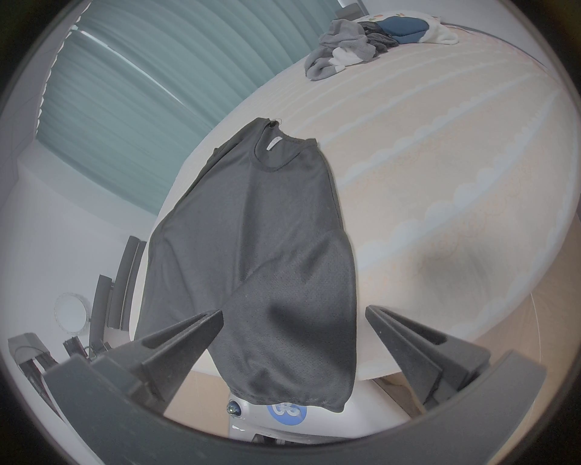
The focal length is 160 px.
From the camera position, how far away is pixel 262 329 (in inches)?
4.56

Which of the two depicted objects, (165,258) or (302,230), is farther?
(165,258)

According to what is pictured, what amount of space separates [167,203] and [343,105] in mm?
932

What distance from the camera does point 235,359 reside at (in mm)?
116

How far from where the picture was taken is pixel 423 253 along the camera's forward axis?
0.08 meters

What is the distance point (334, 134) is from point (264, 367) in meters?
0.26

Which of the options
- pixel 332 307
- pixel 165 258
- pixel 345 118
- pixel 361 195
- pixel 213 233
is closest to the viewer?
pixel 332 307

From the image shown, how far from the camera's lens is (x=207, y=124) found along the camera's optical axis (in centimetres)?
123.3

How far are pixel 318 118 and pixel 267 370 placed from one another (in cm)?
31.6

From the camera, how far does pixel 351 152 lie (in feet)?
0.49

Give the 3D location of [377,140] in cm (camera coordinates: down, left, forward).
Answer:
(-9.7, -9.1, 13.7)

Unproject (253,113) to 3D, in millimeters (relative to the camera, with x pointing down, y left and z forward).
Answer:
(-421, 128, 466)

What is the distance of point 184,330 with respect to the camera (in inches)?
2.35

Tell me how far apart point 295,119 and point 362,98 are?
0.412 ft

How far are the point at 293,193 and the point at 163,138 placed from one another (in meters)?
1.94

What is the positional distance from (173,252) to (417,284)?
42.0 cm

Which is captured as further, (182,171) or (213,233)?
(182,171)

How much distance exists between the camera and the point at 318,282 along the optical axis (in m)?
0.11

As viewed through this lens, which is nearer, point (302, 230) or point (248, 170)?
point (302, 230)

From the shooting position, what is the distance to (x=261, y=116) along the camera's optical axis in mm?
387

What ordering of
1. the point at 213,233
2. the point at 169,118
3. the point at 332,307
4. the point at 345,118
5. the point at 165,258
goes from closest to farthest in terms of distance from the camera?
the point at 332,307
the point at 345,118
the point at 213,233
the point at 165,258
the point at 169,118

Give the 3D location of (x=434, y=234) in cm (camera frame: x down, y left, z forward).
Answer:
(0.1, -9.5, 8.1)

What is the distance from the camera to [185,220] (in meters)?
0.34
